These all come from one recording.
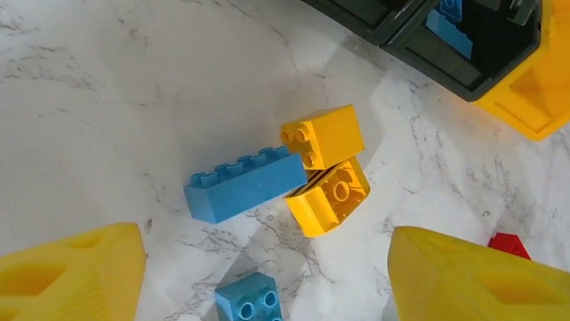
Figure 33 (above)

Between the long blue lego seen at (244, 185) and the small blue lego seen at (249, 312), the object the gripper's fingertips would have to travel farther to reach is the small blue lego.
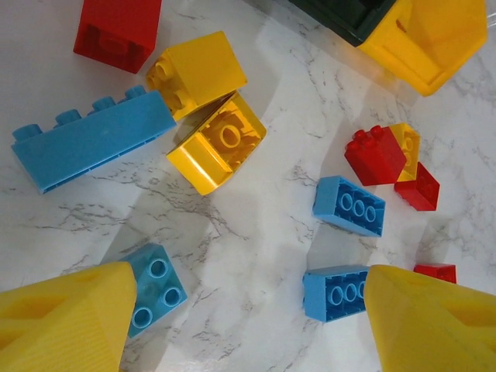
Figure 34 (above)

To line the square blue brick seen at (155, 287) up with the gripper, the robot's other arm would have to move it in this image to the right.
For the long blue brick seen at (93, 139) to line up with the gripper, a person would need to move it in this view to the right.
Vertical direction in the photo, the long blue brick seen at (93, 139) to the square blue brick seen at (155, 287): down.
